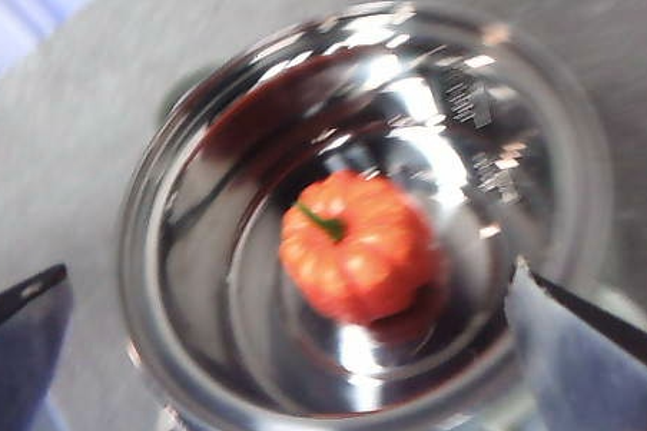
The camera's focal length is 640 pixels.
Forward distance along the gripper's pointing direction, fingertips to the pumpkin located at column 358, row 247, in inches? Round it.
6
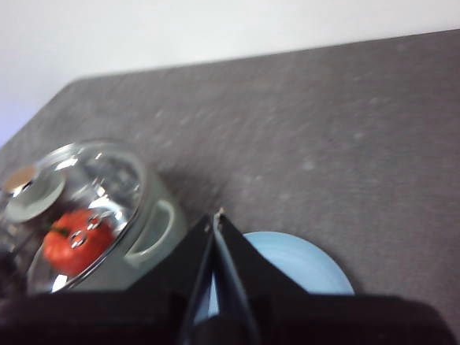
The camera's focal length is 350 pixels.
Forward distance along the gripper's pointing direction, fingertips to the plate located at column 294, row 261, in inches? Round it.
9
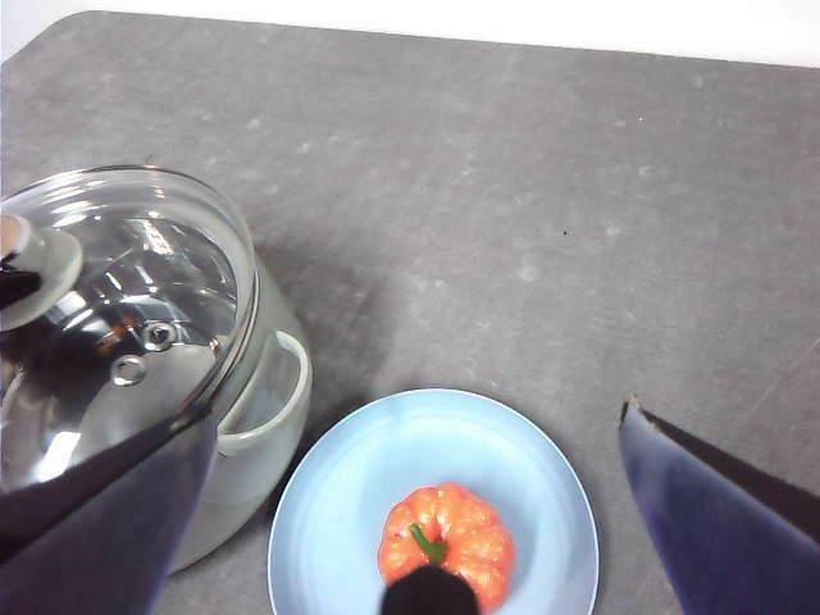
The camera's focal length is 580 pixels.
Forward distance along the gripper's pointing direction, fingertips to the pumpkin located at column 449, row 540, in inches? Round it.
5
